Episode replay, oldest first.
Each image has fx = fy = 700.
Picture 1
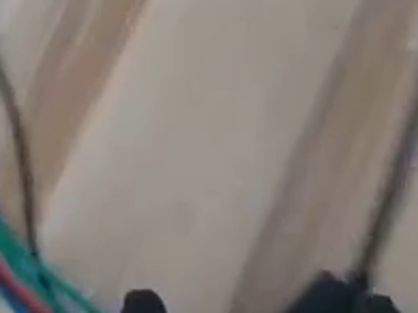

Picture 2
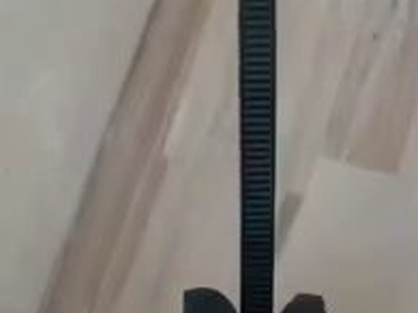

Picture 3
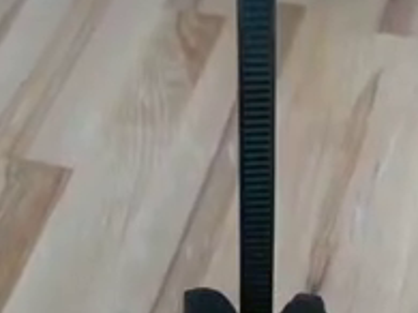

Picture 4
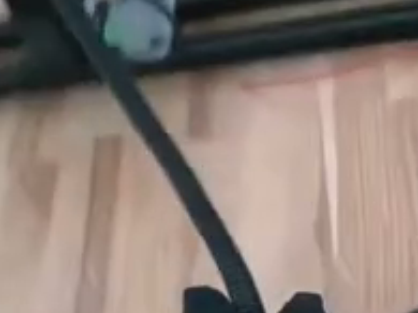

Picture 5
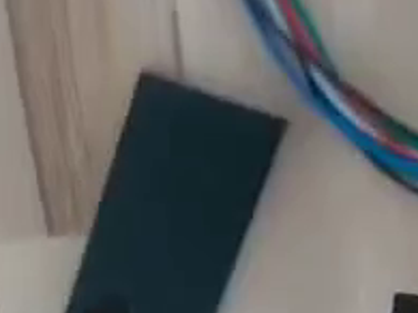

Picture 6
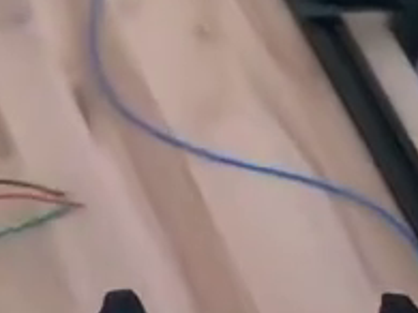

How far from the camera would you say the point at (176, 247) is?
38.9 centimeters
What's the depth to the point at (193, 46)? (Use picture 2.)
21.2 centimeters
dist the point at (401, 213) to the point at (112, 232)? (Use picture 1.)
8.9 centimeters
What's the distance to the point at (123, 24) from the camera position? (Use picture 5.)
23.3 centimeters
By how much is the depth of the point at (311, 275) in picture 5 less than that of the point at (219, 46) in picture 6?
18.6 centimeters
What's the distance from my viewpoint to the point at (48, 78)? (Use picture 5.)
23.9 centimeters
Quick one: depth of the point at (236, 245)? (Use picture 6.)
38.6 centimeters
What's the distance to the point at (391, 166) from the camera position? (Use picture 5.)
22.5 centimeters
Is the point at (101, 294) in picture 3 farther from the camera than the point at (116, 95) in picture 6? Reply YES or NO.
NO
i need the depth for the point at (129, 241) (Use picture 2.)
20.1 centimeters
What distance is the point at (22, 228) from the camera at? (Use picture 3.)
35.2 centimeters
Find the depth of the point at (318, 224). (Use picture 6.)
38.5 centimeters
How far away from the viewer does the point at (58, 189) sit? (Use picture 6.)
40.4 centimeters
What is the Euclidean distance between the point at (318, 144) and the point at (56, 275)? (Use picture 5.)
10.4 centimeters
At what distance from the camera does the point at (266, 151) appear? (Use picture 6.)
39.9 centimeters
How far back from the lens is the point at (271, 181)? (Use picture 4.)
40.1 centimeters
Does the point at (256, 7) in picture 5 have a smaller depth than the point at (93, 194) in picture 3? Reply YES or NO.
YES
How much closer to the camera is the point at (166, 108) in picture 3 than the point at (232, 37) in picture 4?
8.1 centimeters
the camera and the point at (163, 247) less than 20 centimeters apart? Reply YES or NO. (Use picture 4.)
NO
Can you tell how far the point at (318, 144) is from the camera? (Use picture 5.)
22.8 centimeters
